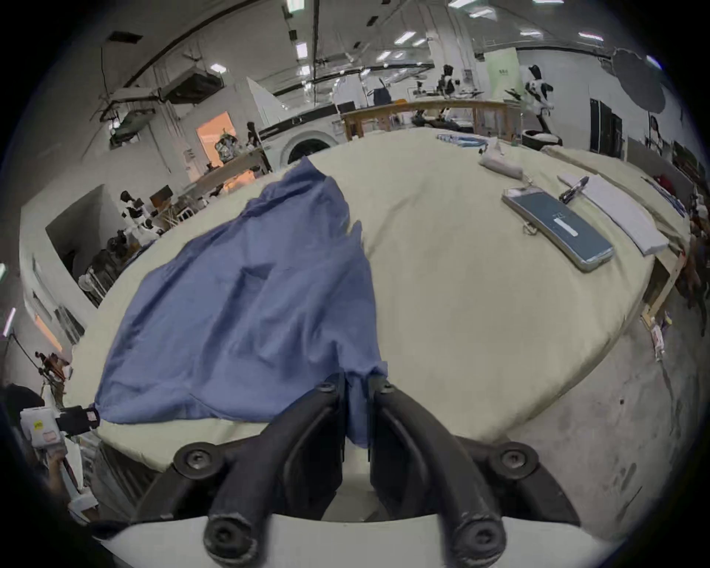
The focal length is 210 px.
So how far away from us is the spot at (430, 273) in this picture, in cm? Answer in JSON.
Answer:
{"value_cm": 17.7}
Please report the distance between the lens and the spot at (202, 268). Give it in cm. Answer in JSON.
Answer:
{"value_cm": 32.5}
Range to the spot at (312, 341), in cm? Answer in JSON.
Answer:
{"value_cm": 13.5}
Where along the depth axis is the spot at (344, 258), counting from the camera, in cm? Answer in JSON.
Answer:
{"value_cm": 21.1}
